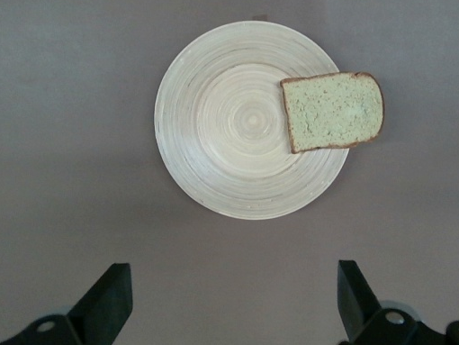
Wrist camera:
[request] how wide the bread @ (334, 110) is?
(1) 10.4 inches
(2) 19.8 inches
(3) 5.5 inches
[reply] 3
